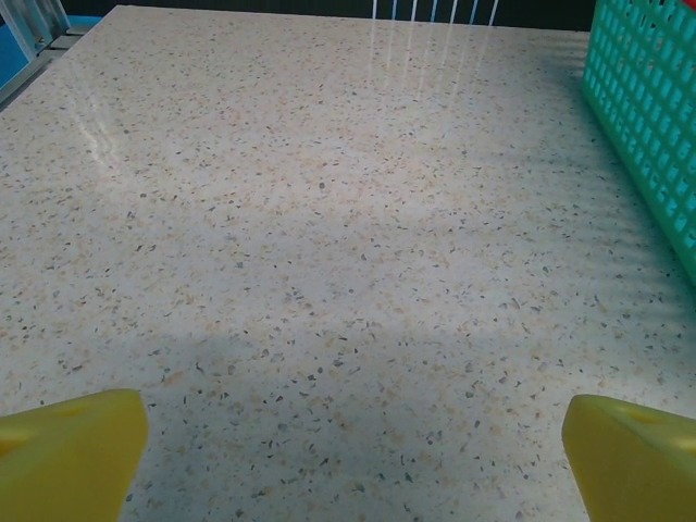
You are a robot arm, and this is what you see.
- If you stretched a string from pixel <446, 72> straight to pixel <182, 173>, how long would it be in centimetres?
= 21.9
- Quick one: depth of pixel <589, 210> in centimetres?
= 23.6
- Now find how far pixel <533, 109> is from pixel <589, 210>. In centimetres, please.
= 10.5
- how far behind pixel <62, 148>, depth-wise, is pixel <533, 109> in centimetres?
= 4.4
- In the actual world, pixel <62, 148> is how far from pixel <397, 150> in centimetres?
= 20.7
